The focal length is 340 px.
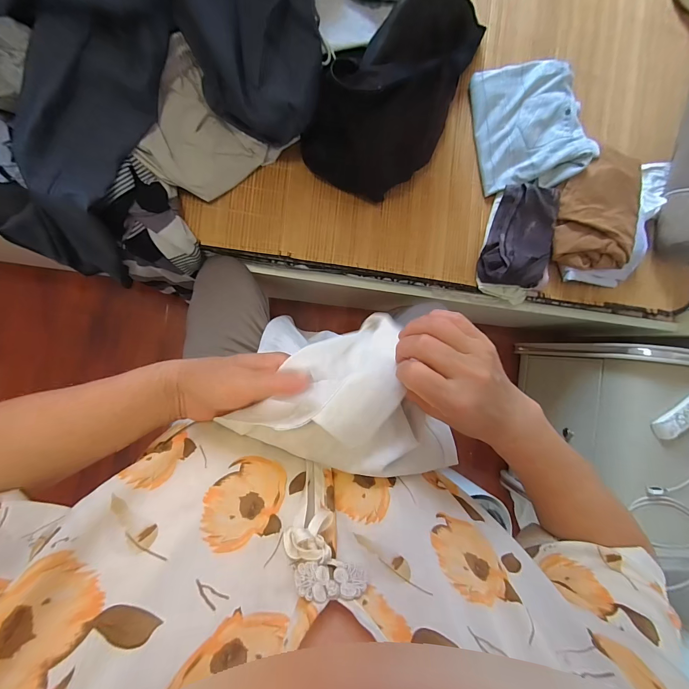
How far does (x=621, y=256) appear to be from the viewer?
2.278 ft

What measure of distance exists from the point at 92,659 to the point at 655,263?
3.576 feet

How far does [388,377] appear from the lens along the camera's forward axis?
28.3 cm

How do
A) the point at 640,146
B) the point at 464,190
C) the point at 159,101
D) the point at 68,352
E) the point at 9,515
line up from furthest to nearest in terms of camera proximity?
the point at 68,352 > the point at 640,146 > the point at 464,190 > the point at 159,101 > the point at 9,515

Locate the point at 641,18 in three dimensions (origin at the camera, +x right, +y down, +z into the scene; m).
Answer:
(0.695, -0.762, 0.787)

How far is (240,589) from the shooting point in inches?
7.98

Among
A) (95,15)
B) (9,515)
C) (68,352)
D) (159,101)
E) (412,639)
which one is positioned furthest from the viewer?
(68,352)

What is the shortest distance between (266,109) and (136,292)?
68.2cm

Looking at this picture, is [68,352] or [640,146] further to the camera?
[68,352]

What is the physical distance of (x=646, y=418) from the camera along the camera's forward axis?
75.8cm

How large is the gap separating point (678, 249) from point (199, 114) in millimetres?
1002

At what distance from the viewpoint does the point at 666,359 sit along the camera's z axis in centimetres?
74.6

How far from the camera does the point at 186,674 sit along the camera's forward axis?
0.16 metres

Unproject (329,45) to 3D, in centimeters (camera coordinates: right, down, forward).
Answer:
(-2.4, -49.0, 55.2)

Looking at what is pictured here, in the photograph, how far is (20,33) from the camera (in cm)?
46.0

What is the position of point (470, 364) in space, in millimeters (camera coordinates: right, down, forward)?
(95, 15, 255)

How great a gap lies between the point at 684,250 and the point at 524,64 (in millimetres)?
528

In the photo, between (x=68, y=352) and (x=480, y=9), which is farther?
(x=68, y=352)

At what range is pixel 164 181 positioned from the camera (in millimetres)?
566

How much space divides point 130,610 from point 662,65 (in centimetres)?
130.9

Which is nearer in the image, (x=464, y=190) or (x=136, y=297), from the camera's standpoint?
(x=464, y=190)

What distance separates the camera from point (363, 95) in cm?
52.9

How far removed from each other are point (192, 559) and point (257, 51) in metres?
0.63
